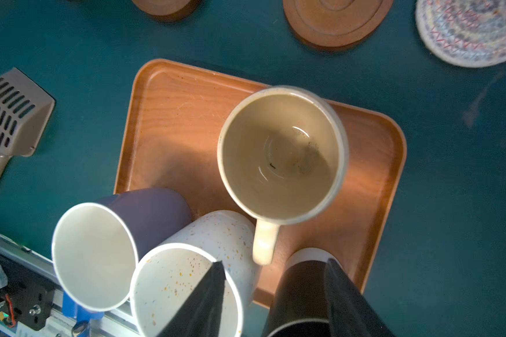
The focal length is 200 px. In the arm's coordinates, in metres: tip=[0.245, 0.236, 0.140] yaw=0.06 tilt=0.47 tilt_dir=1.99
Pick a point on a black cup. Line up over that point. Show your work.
Black cup: at (297, 300)
Going straight down, the gripper lands at: (279, 231)
Gap right in the picture ≈ 0.014 m
Gap up in the picture ≈ -0.040 m
Picture right, in the arm's axes = (cos(yaw), sin(yaw)) = (cos(0.06), sin(0.06)) = (0.998, 0.060)
Picture up, in the arm's axes = (-sin(yaw), cos(yaw)) = (-0.060, 0.998)
Move = gap right × picture right + gap up × picture up = 0.014 × (0.998, 0.060) + (-0.040) × (-0.060, 0.998) = (0.016, -0.039) m
Target = tip + move = (0.245, 0.236) + (0.016, -0.039) = (0.261, 0.197) m
Length of the move = √(0.016² + (-0.039)²) = 0.042 m
Lined up before the move (within 0.02 m)? 0.042 ≥ 0.02, so no
